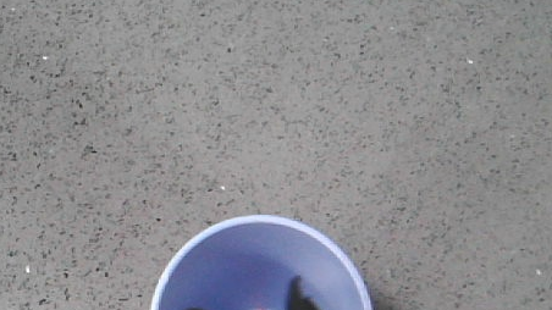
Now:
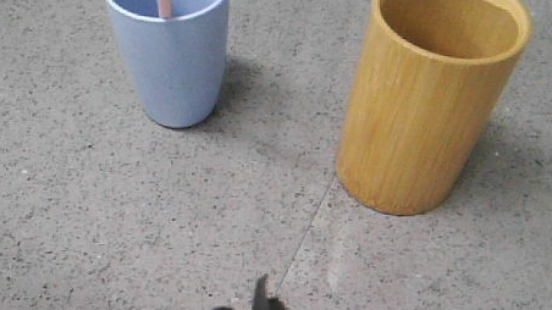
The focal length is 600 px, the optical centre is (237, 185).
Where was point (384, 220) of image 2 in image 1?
out of view
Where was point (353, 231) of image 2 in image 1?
out of view
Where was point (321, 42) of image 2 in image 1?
[505, 287]
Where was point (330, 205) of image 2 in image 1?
out of view
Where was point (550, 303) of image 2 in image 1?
out of view
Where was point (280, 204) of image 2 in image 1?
out of view
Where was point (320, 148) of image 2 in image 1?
out of view
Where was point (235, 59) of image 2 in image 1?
hidden
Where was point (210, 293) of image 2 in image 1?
out of view
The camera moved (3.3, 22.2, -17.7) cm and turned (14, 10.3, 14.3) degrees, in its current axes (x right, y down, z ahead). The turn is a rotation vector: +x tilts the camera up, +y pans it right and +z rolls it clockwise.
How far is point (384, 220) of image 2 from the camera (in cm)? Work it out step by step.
Match in image 1: out of view, so can't triangulate
Depth by eye ~ 39.1 cm
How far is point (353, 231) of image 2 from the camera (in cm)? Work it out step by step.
Match in image 1: out of view, so can't triangulate
Depth by eye ~ 38.6 cm
